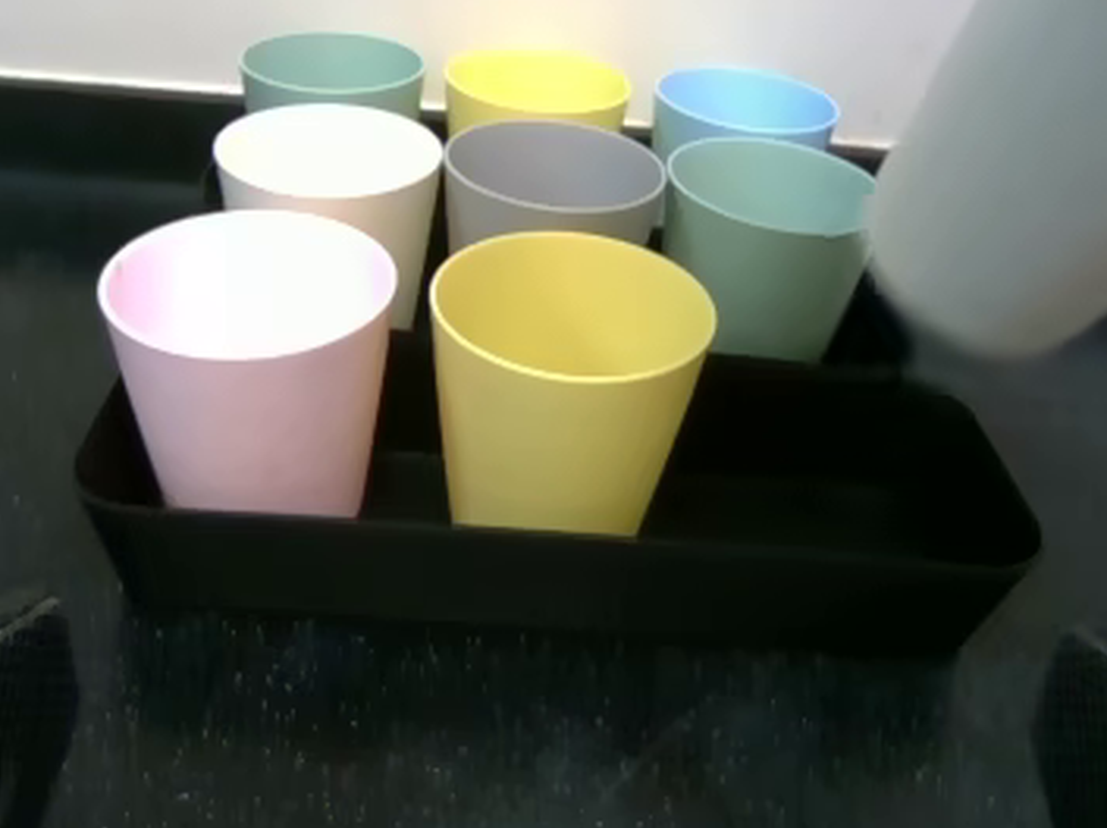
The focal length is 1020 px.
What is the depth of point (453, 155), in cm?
36.4
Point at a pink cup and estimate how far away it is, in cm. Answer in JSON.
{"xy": [243, 293], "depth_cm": 29.4}
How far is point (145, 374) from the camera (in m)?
0.247
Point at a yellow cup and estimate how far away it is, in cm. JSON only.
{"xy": [575, 321], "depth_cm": 29.8}
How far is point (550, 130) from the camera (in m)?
0.377
